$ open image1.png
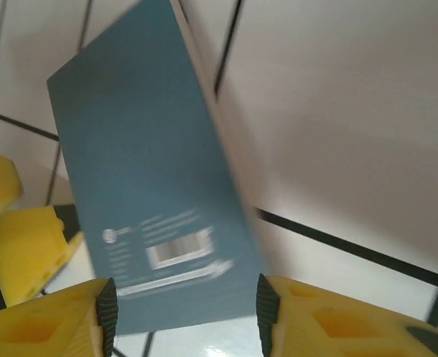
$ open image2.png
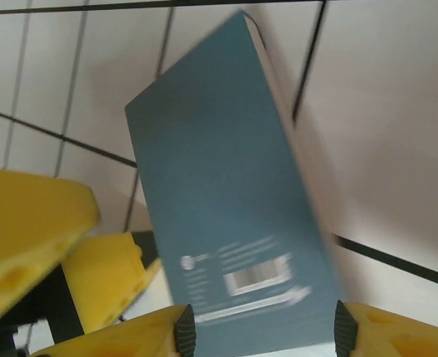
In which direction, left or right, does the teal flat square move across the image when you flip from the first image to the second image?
Right.
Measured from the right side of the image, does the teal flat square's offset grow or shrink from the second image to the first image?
Grow.
